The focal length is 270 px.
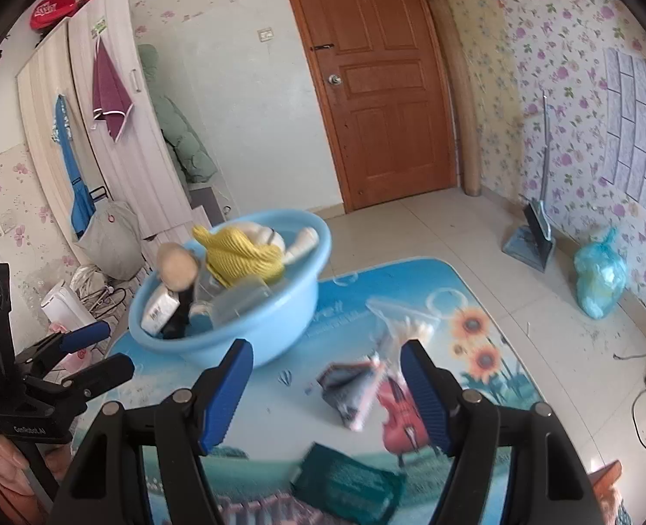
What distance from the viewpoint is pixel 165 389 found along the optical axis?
0.26m

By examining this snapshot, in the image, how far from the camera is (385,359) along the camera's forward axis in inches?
9.29

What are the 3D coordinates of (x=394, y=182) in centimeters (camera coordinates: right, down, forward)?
(48.1, -54.7, 170.7)

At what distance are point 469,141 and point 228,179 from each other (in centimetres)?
157.1

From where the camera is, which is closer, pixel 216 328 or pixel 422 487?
pixel 422 487

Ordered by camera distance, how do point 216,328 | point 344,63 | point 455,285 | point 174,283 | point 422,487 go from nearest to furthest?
point 422,487 < point 216,328 < point 174,283 < point 455,285 < point 344,63

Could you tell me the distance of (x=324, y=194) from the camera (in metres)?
1.70

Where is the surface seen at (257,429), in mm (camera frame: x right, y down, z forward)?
(-60, 151, 202)

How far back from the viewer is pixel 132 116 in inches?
25.43

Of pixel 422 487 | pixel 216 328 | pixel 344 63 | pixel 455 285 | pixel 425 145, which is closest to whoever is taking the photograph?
pixel 422 487

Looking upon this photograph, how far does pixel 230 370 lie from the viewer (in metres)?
0.09

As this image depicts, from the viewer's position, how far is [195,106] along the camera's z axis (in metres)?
1.24

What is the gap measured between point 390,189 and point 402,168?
0.17 m

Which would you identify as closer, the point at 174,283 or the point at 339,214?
the point at 174,283

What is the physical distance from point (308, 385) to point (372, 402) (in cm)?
6.4

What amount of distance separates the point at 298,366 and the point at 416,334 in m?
0.12

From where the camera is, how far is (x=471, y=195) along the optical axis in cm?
161.6

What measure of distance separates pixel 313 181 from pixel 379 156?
0.46 meters

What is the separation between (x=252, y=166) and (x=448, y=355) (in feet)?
5.16

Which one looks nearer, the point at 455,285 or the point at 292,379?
the point at 292,379

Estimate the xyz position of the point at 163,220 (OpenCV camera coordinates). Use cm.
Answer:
(-62.1, -16.8, 89.5)

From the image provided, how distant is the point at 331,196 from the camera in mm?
1715

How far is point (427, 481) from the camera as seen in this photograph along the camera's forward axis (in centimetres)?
13.2
